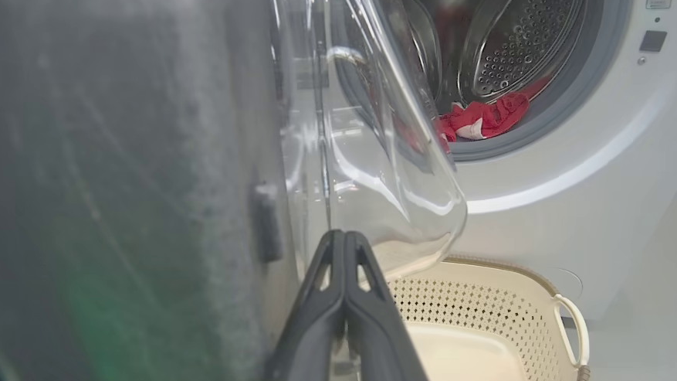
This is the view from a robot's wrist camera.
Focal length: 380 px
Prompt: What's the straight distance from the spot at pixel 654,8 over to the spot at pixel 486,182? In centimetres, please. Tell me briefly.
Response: Around 26.7 centimeters.

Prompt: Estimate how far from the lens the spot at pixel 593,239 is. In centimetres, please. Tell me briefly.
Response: The depth is 53.8 centimeters.

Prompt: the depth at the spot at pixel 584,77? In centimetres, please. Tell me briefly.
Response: Roughly 44.7 centimeters from the viewpoint.

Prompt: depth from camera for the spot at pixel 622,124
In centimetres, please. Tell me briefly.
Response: Estimated at 46.0 centimeters.

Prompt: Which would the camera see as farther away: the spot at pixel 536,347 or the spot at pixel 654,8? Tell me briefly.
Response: I'd go with the spot at pixel 536,347.

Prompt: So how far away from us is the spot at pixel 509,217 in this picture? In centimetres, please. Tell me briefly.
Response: Roughly 54.3 centimeters from the viewpoint.

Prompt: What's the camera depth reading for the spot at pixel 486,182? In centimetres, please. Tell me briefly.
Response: It's roughly 54.1 centimeters from the lens.

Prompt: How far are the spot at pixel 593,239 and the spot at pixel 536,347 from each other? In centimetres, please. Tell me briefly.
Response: 17.8 centimeters or so.

